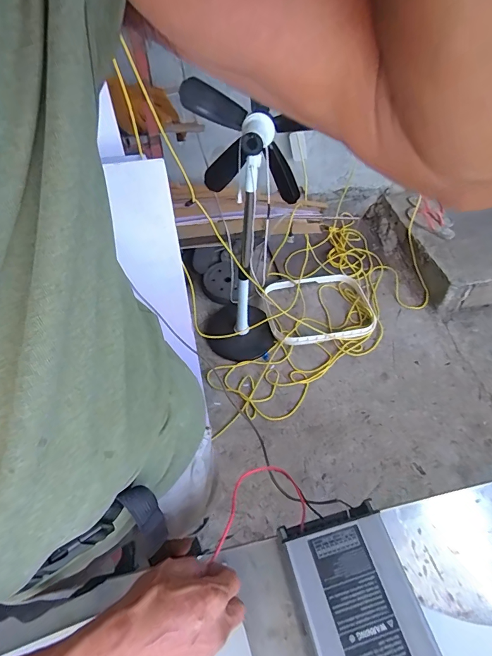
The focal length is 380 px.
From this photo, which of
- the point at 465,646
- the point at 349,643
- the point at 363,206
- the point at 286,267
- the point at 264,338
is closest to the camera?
the point at 349,643

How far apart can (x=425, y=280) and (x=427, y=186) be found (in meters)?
1.636

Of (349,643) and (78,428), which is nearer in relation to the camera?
(78,428)

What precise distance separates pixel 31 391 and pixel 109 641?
201 millimetres

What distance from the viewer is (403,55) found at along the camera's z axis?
0.141m

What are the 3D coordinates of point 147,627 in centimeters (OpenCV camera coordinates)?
(-7.4, 22.3, 27.9)

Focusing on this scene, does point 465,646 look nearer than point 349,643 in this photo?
No

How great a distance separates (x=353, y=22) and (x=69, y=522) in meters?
0.322

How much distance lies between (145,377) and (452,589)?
403 mm

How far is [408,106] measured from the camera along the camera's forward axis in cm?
15.6

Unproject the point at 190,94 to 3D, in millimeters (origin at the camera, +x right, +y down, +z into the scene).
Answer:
(-139, -582, 935)

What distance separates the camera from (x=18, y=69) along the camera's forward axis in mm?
151

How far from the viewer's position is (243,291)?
1.339 metres

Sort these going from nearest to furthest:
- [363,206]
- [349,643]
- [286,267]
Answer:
[349,643], [286,267], [363,206]

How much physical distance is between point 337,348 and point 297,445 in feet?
1.408

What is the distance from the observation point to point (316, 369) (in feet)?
4.739

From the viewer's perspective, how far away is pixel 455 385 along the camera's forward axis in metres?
1.379

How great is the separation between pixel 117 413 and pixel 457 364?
151.8cm

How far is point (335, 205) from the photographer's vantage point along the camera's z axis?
1.849 meters

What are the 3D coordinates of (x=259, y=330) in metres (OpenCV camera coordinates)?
(0.057, 0.009, 1.565)

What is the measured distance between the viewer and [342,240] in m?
1.797

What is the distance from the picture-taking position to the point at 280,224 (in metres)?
1.352

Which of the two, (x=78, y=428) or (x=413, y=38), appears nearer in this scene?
(x=413, y=38)
